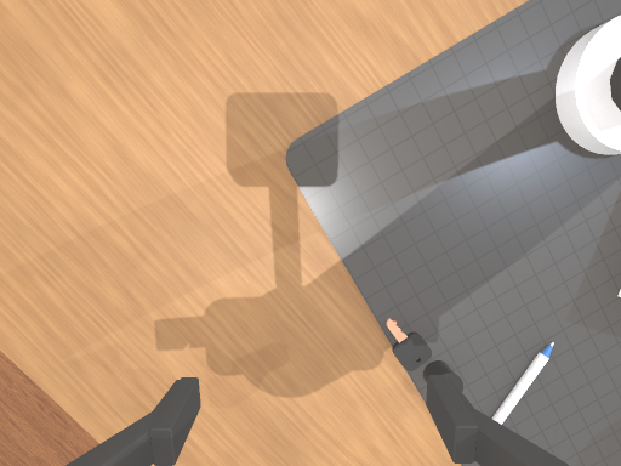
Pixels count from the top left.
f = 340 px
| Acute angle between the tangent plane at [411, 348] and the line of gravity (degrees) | 90 |
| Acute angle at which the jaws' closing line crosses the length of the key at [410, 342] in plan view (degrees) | 54 |
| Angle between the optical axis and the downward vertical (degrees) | 8 |
